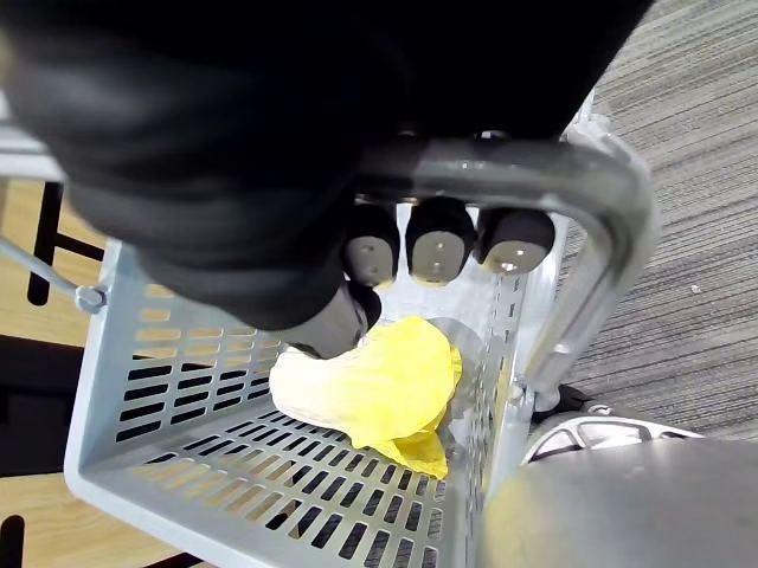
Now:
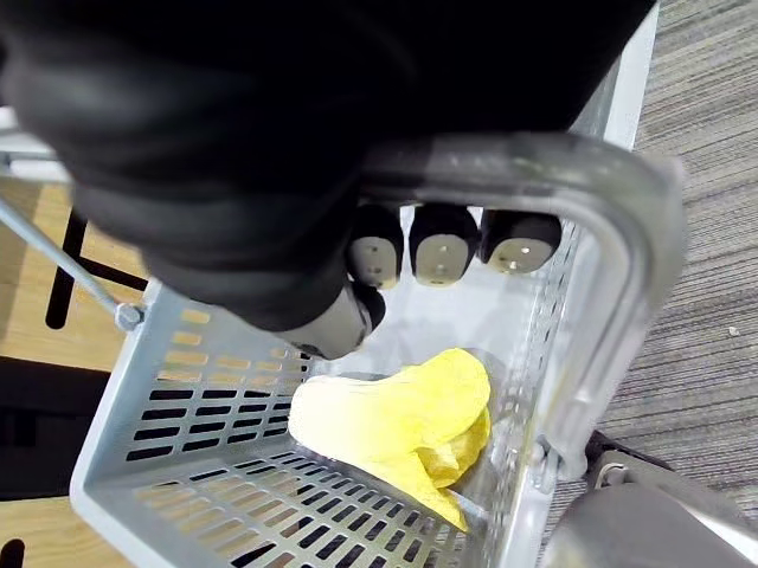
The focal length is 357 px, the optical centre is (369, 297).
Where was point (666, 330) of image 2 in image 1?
[635, 292]
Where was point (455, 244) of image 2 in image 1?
on the gripper
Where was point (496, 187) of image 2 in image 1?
on the gripper
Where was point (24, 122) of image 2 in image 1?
on the gripper
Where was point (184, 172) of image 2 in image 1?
on the gripper
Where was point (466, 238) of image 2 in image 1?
on the gripper
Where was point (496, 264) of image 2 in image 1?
on the gripper
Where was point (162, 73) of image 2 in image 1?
on the gripper
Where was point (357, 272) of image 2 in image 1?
on the gripper
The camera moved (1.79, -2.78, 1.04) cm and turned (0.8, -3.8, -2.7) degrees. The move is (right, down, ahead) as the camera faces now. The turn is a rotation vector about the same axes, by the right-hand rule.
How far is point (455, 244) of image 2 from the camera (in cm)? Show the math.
In image 1: it moves with the camera, so can't triangulate
Estimated depth ~ 8.6 cm
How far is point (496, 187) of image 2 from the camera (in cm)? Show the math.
In image 1: it moves with the camera, so can't triangulate
Estimated depth ~ 6.2 cm
